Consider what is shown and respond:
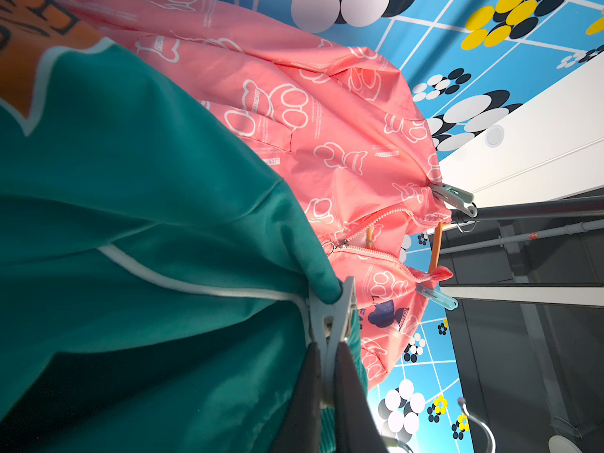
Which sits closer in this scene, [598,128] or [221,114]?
[221,114]

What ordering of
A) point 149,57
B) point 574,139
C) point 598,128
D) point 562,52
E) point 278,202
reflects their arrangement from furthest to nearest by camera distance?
point 574,139
point 598,128
point 562,52
point 149,57
point 278,202

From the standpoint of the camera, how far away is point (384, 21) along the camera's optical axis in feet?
0.955

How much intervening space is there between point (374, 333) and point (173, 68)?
338mm

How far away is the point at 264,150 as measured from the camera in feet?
0.704

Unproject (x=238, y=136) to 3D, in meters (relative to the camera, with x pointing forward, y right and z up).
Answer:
(0.197, -0.048, 0.066)

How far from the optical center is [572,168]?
119.8 cm

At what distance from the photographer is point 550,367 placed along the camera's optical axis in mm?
1493

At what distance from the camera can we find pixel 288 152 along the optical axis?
242 millimetres

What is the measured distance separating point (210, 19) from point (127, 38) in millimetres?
62

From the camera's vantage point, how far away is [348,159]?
11.05 inches

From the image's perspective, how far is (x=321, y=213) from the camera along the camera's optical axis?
9.95 inches

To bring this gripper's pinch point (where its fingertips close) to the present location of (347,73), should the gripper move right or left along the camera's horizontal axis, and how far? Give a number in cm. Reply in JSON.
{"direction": "right", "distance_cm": 4.1}

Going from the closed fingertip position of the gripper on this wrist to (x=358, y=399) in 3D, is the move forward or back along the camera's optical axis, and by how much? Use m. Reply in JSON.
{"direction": "back", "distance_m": 0.029}

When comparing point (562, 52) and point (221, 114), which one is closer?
point (221, 114)

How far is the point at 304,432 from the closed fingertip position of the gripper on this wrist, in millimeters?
37

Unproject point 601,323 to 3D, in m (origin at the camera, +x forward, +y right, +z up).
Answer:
(1.510, 1.942, -0.593)

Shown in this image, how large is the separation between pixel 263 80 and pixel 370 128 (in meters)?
0.124

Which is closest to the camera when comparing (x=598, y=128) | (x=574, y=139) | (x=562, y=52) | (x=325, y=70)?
(x=325, y=70)

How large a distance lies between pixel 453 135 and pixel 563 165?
1206mm

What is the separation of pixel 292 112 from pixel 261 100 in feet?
0.103

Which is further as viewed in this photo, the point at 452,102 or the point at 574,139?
the point at 574,139

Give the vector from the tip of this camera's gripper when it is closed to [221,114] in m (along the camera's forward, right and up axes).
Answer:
(0.092, -0.067, 0.123)

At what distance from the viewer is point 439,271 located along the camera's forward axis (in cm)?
34.7

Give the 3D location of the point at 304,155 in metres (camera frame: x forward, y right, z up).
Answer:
(0.251, 0.004, 0.067)

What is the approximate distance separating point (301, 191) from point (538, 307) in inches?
81.94

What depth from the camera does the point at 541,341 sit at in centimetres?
154.4
